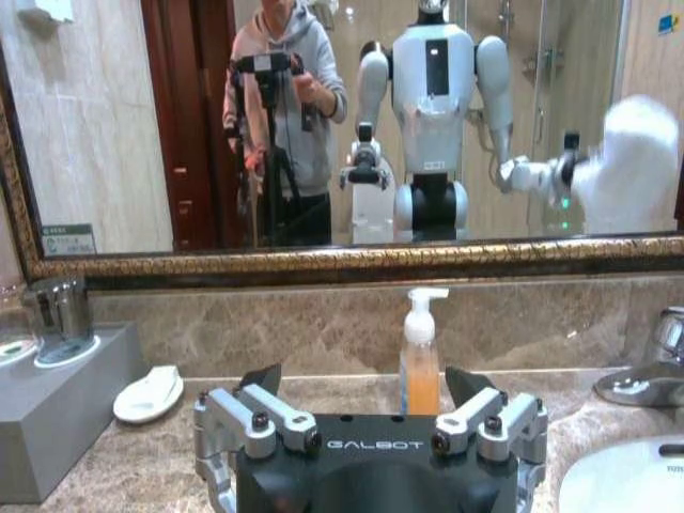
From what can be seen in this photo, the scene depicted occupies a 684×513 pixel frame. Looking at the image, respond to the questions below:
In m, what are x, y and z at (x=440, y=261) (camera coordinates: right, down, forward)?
(0.129, 0.000, 0.462)

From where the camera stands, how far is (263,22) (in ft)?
3.934

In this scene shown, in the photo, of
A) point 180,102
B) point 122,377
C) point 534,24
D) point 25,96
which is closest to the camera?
point 122,377

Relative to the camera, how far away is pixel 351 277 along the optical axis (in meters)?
0.476

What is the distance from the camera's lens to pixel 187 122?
1.456 m

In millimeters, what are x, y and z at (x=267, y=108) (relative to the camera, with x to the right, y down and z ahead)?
(-269, -397, 1184)

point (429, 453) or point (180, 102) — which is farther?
point (180, 102)

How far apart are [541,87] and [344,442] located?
2.557 m

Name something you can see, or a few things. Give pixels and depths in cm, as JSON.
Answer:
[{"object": "small white dish", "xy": [150, 392], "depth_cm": 45.2}, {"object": "soap pump bottle", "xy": [423, 354], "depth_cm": 38.8}]

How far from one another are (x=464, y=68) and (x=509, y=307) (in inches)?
25.93

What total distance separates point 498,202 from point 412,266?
190.6cm

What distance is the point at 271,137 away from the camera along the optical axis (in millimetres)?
1216

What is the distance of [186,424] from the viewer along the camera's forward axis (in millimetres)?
436

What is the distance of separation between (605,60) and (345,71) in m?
1.452

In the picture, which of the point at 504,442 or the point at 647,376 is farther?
the point at 647,376

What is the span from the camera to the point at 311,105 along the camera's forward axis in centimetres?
113.8

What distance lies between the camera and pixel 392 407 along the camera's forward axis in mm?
442

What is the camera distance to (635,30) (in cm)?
159.2
